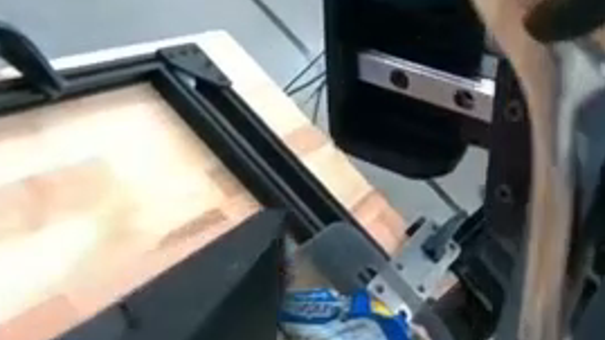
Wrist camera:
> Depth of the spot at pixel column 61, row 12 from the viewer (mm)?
2320 mm
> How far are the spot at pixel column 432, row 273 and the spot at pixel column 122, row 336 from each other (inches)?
24.8 in
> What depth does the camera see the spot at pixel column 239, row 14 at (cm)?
304.8 cm
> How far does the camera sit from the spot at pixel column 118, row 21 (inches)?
97.6 in
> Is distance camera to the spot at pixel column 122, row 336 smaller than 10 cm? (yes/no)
yes
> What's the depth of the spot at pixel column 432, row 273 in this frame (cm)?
68.0 cm
